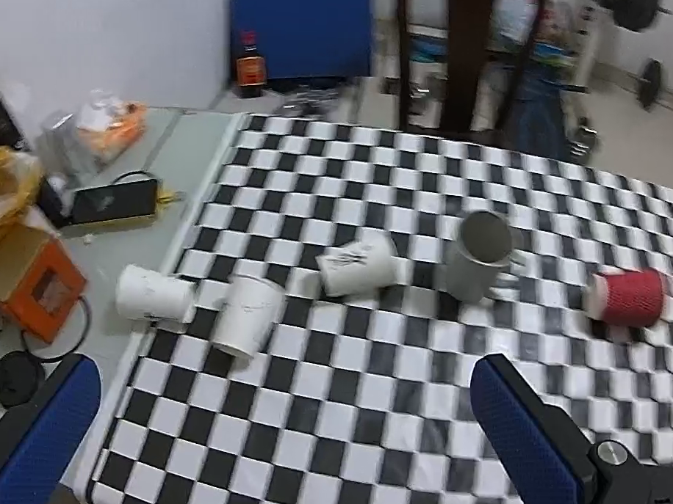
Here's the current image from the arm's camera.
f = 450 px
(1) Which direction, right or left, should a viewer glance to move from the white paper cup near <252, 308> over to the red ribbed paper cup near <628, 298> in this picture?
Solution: Right.
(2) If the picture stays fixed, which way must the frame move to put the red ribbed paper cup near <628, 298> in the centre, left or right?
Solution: Right.
